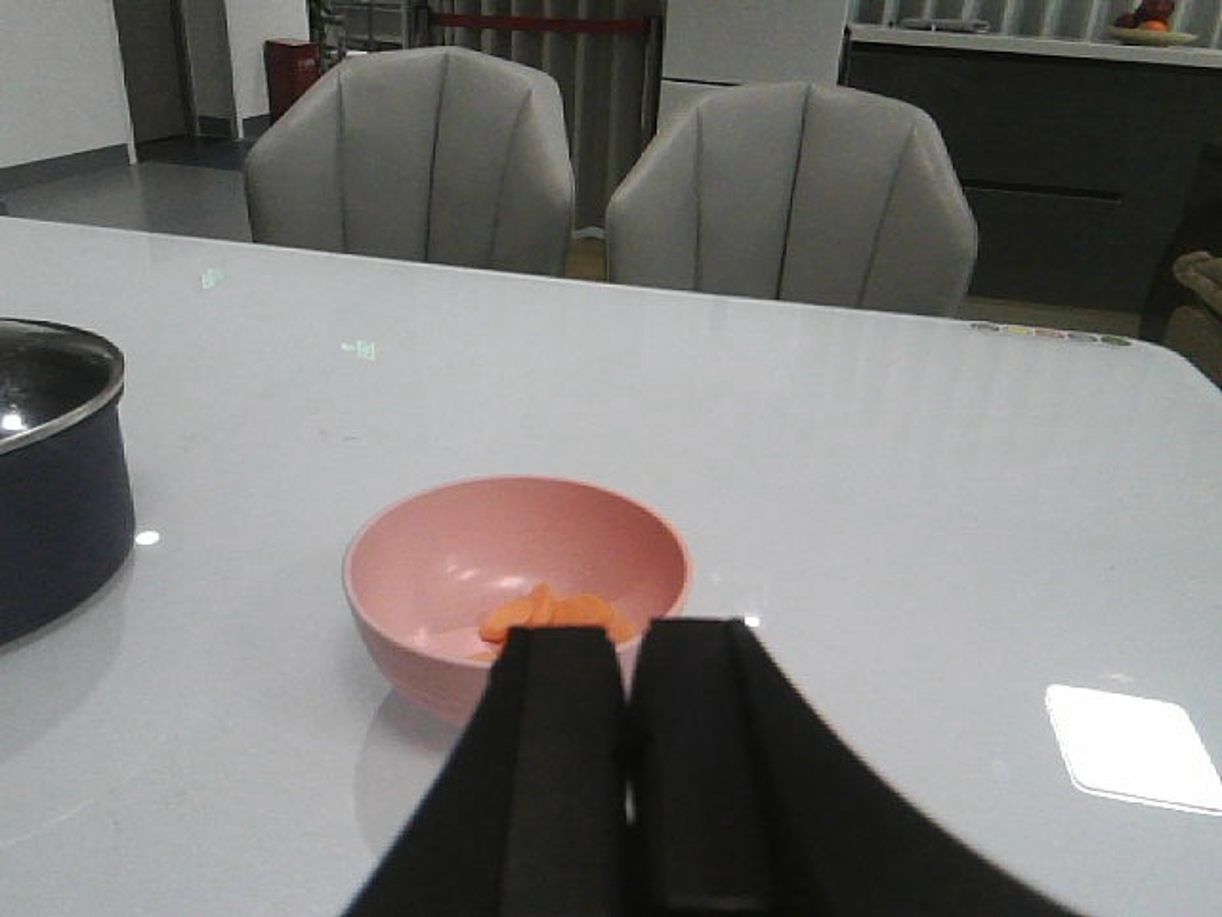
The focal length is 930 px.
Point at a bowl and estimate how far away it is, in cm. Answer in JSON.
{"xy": [461, 549], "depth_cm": 43.0}
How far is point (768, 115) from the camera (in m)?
1.302
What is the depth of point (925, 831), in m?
0.077
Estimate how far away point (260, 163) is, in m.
1.285
